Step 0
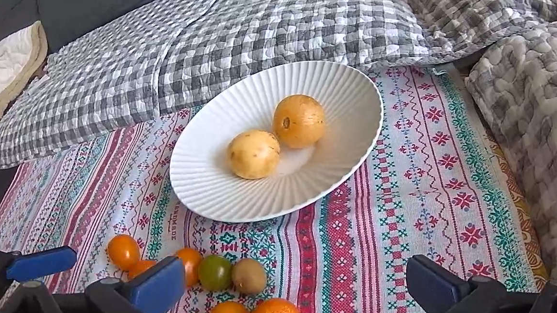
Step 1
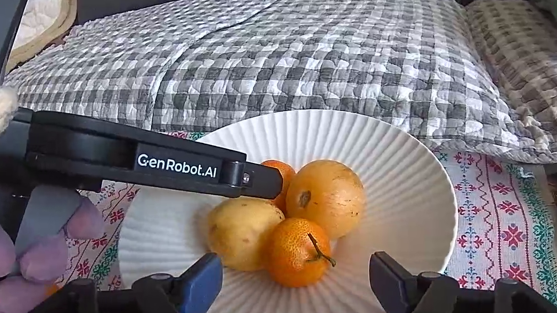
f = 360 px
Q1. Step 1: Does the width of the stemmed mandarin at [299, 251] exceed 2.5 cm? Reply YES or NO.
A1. YES

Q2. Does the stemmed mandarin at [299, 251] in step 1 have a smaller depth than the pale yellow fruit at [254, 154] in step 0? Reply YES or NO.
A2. YES

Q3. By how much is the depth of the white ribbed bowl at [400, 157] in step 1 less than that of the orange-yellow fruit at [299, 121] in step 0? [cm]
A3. 7.9 cm

